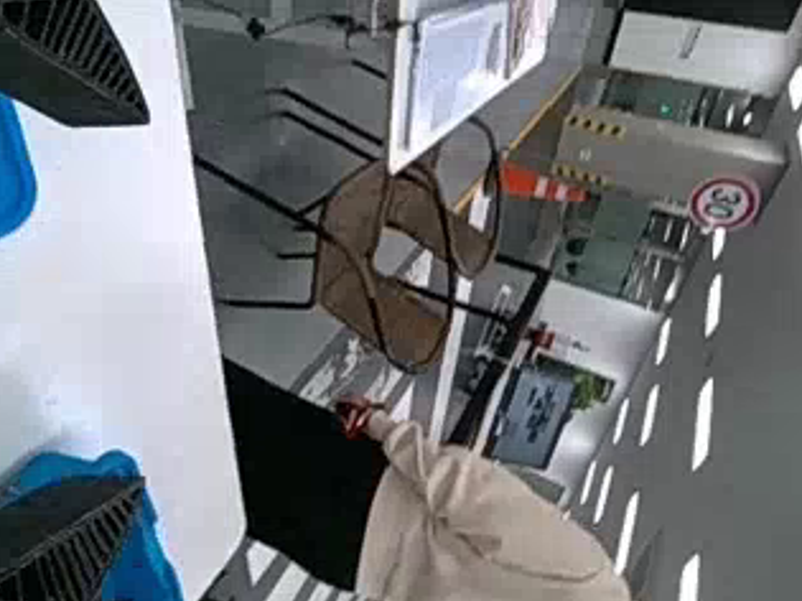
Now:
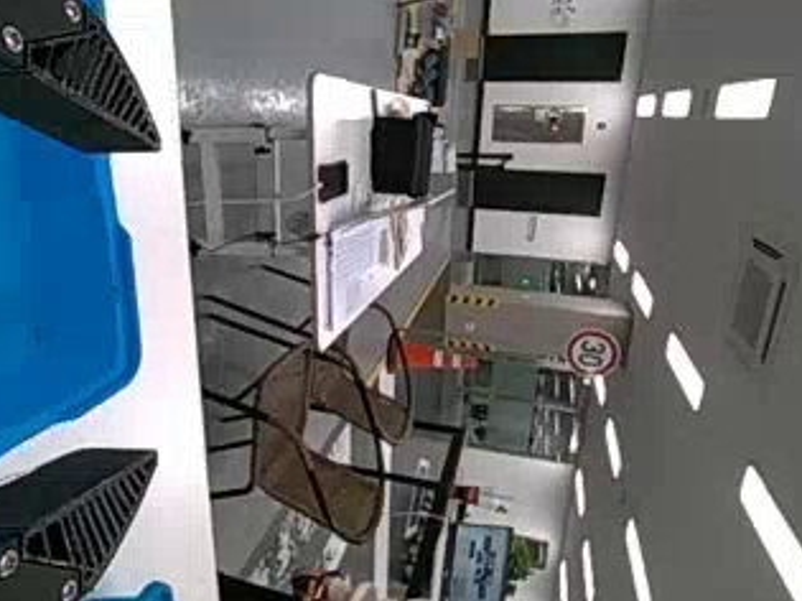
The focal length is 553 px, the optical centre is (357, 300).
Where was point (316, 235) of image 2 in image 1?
[399, 24]
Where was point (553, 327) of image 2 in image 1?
[684, 166]
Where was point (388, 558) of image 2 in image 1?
[454, 373]
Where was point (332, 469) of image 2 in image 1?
[396, 297]
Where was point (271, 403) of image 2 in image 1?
[337, 222]
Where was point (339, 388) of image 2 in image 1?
[420, 211]
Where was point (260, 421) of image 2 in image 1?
[323, 239]
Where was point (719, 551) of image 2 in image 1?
[800, 429]
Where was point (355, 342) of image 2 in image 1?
[446, 160]
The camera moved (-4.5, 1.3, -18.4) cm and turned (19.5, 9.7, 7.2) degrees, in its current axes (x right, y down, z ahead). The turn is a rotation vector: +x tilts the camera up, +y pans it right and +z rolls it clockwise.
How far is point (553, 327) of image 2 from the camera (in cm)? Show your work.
Same point in image 1: (684, 166)
Lens distortion: small
Corrected for the turn = (684, 166) rotated by (-19.5, -9.7, -7.2) degrees = (554, 330)
Disparity in y = 330 - 327 = 3 px, too small to triangulate
Estimated depth ≈ 805.6 cm
